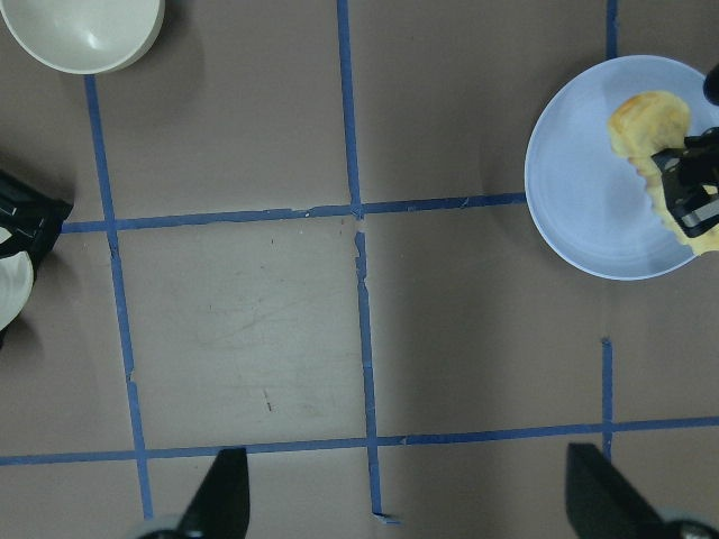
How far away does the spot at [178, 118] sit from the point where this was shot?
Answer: 0.492 metres.
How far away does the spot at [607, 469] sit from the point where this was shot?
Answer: 0.127 metres.
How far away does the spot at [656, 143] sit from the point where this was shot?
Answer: 0.404 metres.
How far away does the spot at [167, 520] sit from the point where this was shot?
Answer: 0.556 metres.
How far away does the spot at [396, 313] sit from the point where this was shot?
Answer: 0.519 metres.
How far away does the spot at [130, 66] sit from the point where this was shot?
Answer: 0.485 metres.
